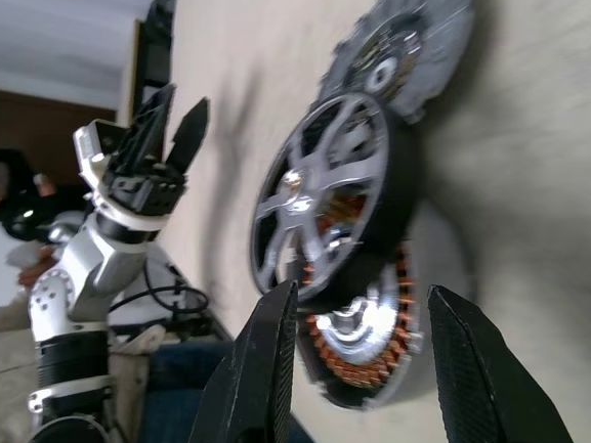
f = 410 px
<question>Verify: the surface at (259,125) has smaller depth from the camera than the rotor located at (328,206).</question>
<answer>no</answer>
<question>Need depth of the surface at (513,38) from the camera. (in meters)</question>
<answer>0.125</answer>
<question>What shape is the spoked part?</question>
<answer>Round, like a wheel</answer>
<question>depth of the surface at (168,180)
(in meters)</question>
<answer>0.326</answer>
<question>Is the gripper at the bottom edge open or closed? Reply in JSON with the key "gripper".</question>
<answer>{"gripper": "open"}</answer>
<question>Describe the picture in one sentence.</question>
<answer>A robot's wrist camera looks past two dark gripper fingers at a black-rimmed spoked wheel, a motor part with copper windings and a grey toothed disc on a pale table, with another robot arm on the left.</answer>
